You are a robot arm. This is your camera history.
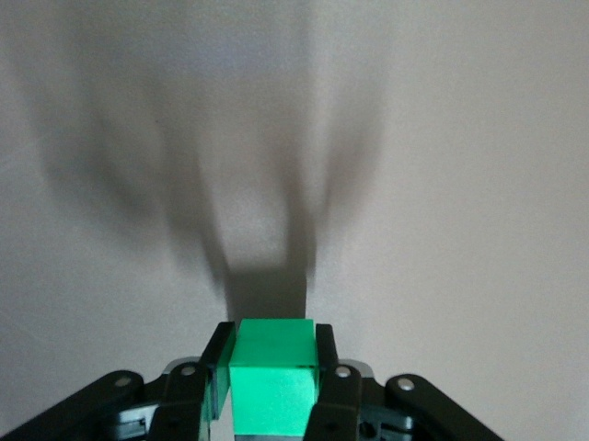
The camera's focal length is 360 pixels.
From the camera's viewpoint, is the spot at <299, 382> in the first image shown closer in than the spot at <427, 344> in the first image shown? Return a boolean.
true
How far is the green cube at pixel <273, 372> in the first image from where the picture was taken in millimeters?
130 millimeters
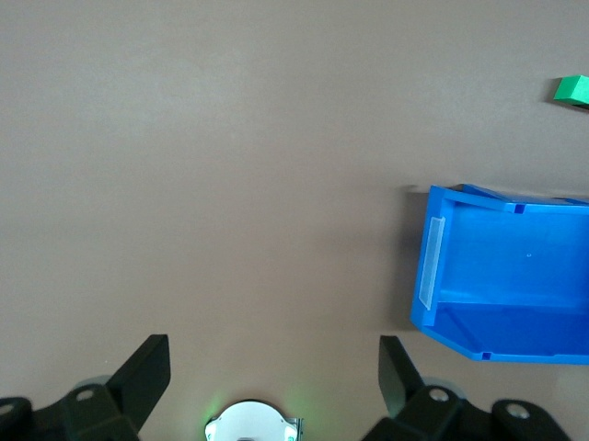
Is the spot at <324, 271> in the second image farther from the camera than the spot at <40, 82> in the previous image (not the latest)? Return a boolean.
true
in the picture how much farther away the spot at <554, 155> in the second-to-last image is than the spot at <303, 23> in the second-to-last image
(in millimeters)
28 millimeters
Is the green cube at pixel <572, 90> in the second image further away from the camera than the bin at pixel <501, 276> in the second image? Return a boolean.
false
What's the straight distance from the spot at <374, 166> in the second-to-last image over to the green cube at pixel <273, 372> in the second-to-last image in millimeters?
90 millimeters
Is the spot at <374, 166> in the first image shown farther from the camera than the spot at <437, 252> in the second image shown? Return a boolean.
false
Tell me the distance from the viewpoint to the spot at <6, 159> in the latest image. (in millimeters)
595 millimeters
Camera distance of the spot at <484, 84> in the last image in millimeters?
557 millimeters
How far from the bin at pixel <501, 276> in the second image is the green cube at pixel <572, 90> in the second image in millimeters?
317 millimeters
